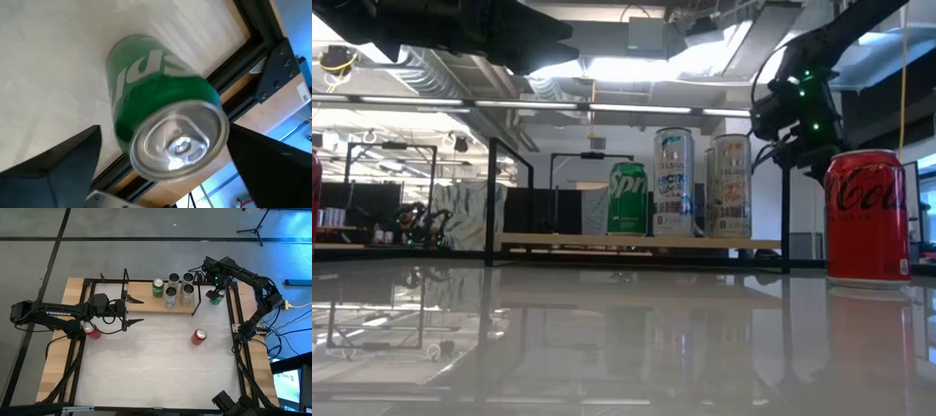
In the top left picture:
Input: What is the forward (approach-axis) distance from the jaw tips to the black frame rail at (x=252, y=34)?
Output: 13 cm
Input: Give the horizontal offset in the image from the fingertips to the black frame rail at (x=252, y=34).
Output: right by 11 cm
